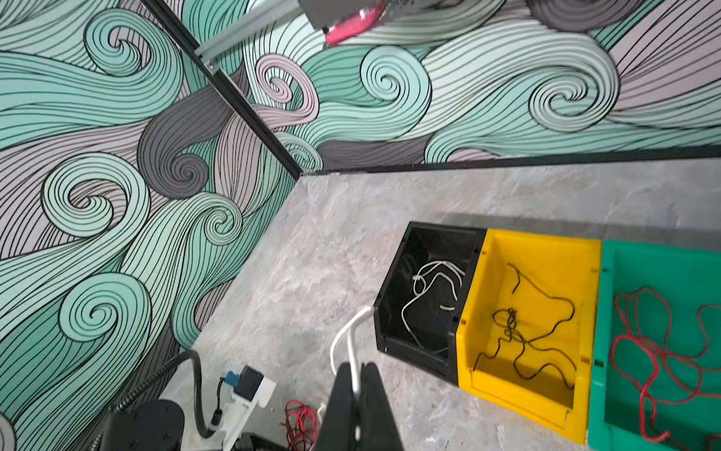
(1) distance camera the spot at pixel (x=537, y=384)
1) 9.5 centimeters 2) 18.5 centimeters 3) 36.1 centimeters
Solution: 3
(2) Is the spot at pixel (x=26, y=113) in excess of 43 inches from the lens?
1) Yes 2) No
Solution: 2
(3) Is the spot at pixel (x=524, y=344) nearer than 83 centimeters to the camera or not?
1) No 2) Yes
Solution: 2
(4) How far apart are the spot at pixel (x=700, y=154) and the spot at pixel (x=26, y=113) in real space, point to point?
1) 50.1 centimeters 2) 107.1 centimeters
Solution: 2
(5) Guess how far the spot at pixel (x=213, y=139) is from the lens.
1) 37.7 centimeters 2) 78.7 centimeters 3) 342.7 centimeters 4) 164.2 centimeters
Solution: 2
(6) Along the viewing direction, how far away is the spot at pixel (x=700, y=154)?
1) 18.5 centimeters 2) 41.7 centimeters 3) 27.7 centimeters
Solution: 2
